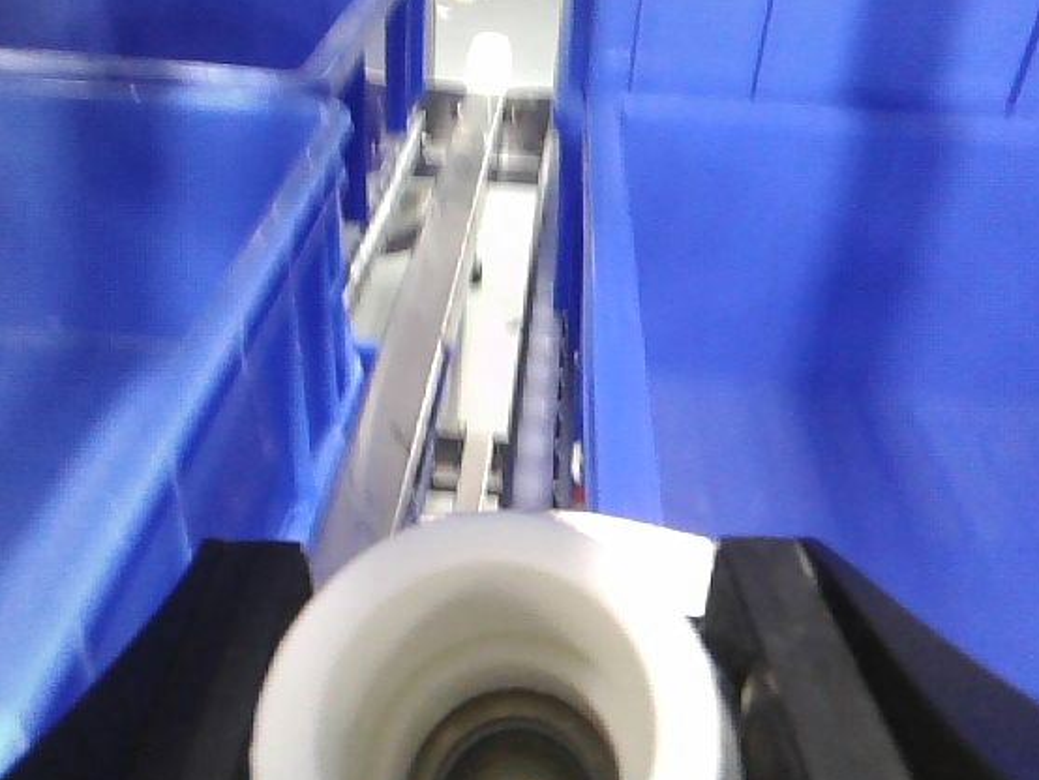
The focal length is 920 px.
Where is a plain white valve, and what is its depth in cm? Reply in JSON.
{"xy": [499, 674], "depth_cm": 10.3}
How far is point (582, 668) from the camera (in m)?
0.098
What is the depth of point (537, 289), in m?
0.688
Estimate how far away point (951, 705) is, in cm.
7.6
